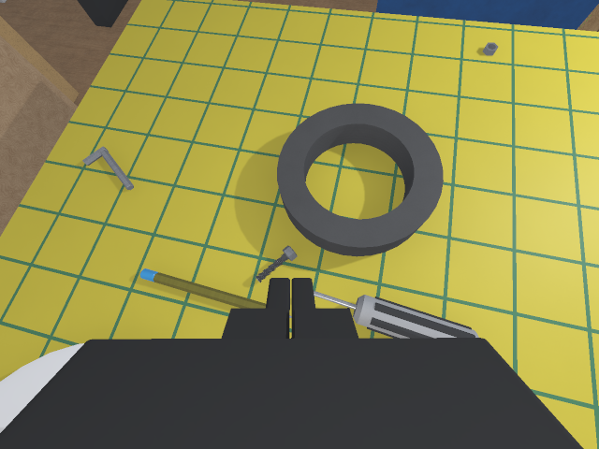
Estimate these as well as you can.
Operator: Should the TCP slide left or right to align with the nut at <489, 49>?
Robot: right
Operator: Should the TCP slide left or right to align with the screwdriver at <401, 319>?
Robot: right
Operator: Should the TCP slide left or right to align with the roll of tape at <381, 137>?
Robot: right
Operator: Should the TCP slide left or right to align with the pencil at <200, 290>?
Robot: left
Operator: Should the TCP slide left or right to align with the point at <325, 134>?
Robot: right
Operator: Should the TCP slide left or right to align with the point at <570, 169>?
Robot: right
